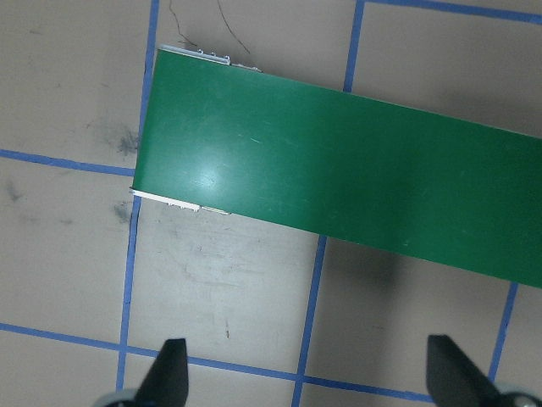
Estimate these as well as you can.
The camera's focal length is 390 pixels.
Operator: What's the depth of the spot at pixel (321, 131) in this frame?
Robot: 0.411 metres, roughly.
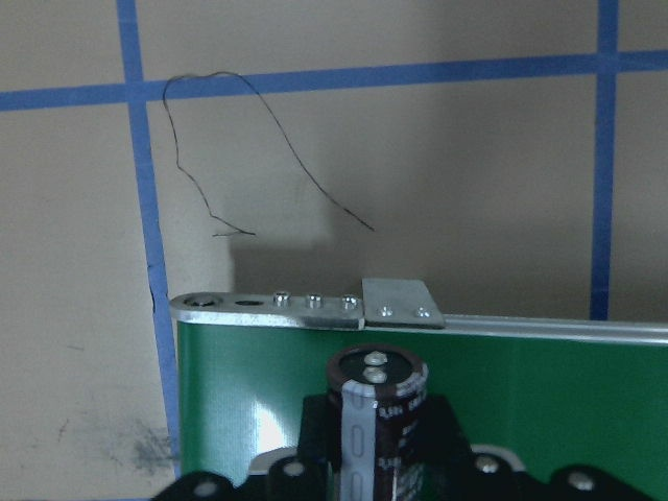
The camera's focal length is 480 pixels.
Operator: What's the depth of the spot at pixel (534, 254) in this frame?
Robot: 0.262 metres, roughly.
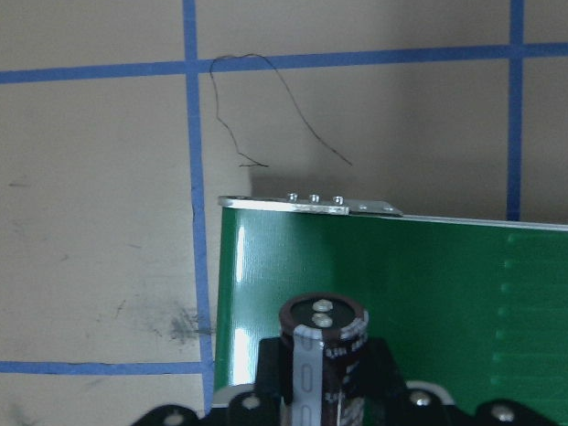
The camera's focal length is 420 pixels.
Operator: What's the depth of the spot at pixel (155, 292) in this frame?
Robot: 0.349 metres, roughly.
